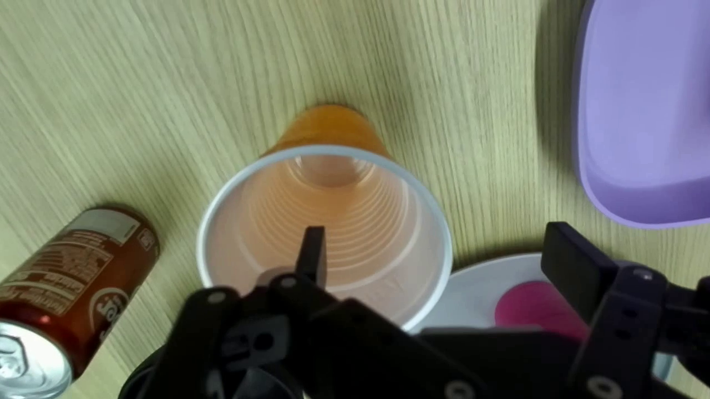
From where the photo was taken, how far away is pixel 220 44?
8.79 inches

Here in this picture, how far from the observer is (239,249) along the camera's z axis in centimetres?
17.1

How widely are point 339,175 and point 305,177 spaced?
0.83 inches

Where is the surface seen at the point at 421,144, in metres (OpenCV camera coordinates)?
(0.039, -0.032, 0.255)

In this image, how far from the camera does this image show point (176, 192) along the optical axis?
0.862ft

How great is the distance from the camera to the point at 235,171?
25.8 centimetres

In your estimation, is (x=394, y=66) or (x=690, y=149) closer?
(x=394, y=66)

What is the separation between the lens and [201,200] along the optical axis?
26.6 cm

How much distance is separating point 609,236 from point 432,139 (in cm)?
15.5

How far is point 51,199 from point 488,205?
0.287 metres

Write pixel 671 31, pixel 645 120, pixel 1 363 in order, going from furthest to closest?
pixel 645 120 > pixel 671 31 > pixel 1 363

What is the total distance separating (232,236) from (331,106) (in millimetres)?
104

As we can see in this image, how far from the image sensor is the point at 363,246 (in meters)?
0.211

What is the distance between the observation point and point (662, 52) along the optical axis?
23.3 cm

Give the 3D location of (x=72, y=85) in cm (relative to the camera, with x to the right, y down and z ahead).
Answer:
(-16.2, -6.2, 23.0)

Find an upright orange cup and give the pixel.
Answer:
[329, 129]

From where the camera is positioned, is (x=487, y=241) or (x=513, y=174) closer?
(x=513, y=174)

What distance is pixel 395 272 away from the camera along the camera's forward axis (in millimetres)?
185
